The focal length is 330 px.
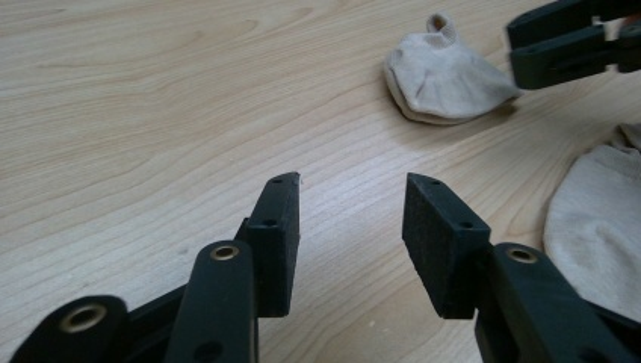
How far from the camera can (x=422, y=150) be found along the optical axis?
0.195m

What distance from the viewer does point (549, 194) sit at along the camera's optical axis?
18.9cm

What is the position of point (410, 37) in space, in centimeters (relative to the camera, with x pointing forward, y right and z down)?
(21.7, 6.0, -9.6)

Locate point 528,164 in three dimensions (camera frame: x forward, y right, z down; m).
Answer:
(0.200, 0.127, -0.011)

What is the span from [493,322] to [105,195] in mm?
164

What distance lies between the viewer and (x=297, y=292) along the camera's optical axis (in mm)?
140

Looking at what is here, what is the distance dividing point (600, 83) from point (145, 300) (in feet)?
1.126

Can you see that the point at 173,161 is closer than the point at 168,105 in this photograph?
Yes

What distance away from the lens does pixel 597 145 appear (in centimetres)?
21.5

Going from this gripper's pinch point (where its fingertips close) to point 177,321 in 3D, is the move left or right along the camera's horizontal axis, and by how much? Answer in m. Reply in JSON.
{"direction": "left", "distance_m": 0.032}

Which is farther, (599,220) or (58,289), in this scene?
(599,220)

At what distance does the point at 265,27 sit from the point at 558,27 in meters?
0.189

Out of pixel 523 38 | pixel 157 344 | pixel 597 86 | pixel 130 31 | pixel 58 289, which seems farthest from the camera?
pixel 597 86

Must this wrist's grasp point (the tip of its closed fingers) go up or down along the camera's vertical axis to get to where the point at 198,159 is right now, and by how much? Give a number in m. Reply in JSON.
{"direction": "up", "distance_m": 0.019}

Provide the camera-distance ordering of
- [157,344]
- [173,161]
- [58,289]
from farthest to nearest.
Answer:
[173,161], [58,289], [157,344]

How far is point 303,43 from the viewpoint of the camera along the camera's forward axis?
240 millimetres

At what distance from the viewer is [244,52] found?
22.6cm

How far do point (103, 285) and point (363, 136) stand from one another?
14.7cm

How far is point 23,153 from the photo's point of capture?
0.161 m

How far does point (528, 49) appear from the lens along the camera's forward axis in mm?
174

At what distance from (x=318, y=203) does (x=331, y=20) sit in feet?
0.557

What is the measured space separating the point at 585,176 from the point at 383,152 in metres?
0.126

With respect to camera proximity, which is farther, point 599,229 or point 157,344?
point 599,229

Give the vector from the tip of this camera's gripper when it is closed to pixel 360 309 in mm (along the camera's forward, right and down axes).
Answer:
(26, 7, 47)

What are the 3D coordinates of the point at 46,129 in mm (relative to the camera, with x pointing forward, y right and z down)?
(171, -144, -28)

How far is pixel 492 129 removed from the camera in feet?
0.698

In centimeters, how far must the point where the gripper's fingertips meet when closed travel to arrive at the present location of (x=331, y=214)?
5.1
